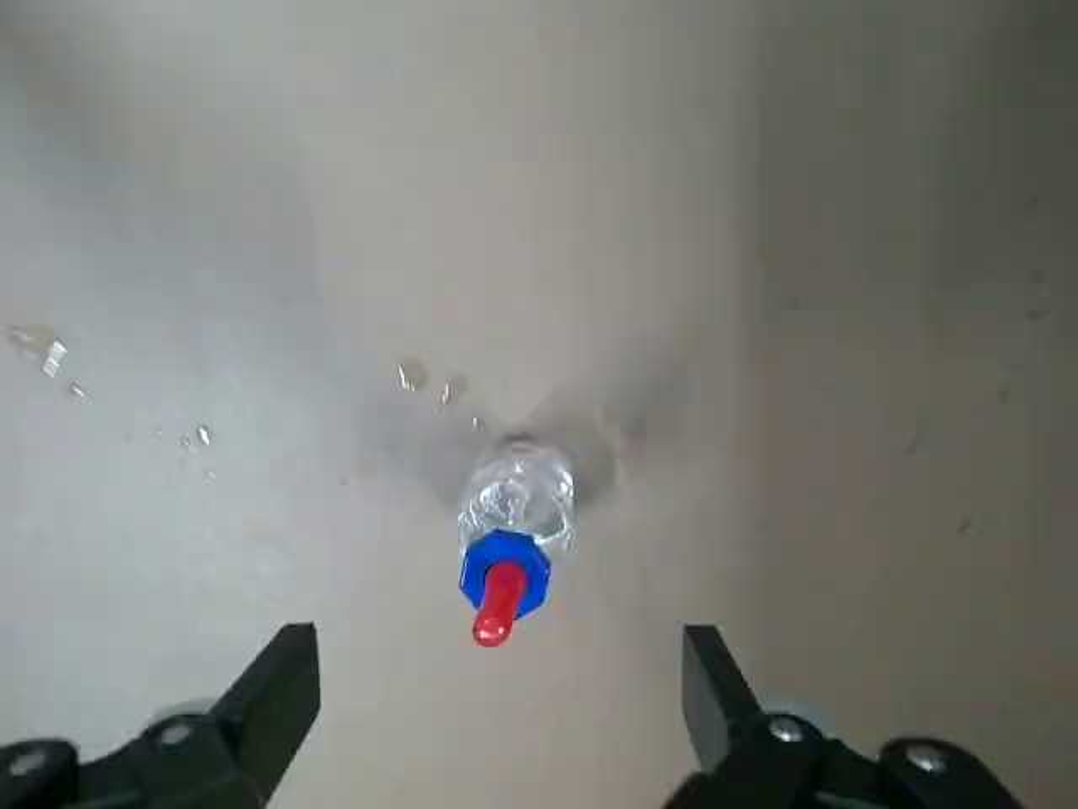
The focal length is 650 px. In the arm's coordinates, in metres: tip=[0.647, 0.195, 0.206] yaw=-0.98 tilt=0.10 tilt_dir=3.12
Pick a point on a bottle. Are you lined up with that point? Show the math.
Bottle: at (514, 521)
Spot straight below the gripper: (548, 435)
Error right in the image ≈ -0.009 m
Error up in the image ≈ -0.016 m
Image right, in the arm's axes = (cos(yaw), sin(yaw)) = (cos(-0.98), sin(-0.98)) = (0.557, -0.830)
Image up, in the arm's axes = (-sin(yaw), cos(yaw)) = (0.830, 0.557)
Move = error right * image right + error up * image up = -0.009 * (0.557, -0.830) + (-0.016) * (0.830, 0.557) = (-0.018, -0.001) m
New position = tip + move = (0.647, 0.195) + (-0.018, -0.001) = (0.629, 0.194) m
Length of the move = sqrt((-0.018)^2 + (-0.001)^2) = 0.018 m
Lined up (within 0.02 m)? 0.018 < 0.02, so yes
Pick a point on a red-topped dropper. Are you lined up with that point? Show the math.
Red-topped dropper: at (507, 580)
Spot straight below the gripper: (548, 435)
Error right in the image ≈ -0.009 m
Error up in the image ≈ -0.028 m
Image right, in the arm's axes = (cos(yaw), sin(yaw)) = (cos(-0.98), sin(-0.98)) = (0.557, -0.830)
Image up, in the arm's axes = (-sin(yaw), cos(yaw)) = (0.830, 0.557)
Move = error right * image right + error up * image up = -0.009 * (0.557, -0.830) + (-0.028) * (0.830, 0.557) = (-0.028, -0.008) m
New position = tip + move = (0.647, 0.195) + (-0.028, -0.008) = (0.619, 0.187) m
Length of the move = sqrt((-0.028)^2 + (-0.008)^2) = 0.029 m
Lined up (within 0.02 m)? 0.029 >= 0.02, so no
